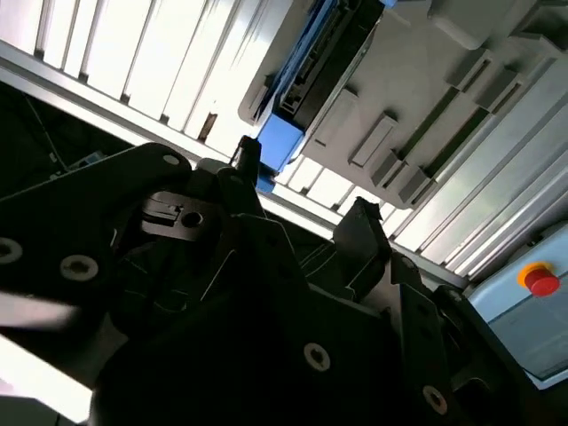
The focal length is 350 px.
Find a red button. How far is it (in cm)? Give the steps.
Location: (541, 281)
Edges: (531, 292), (551, 272)
Span in pixels = √((551 - 531)² + (292 - 272)²) = 28 px
True span ≈ 2.9 cm
Depth = focal length × true span / span in pixels = 350 × 2.9 / 28 = 36.2 cm
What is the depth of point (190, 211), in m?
0.099
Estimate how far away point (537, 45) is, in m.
0.268
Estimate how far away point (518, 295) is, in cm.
40.0
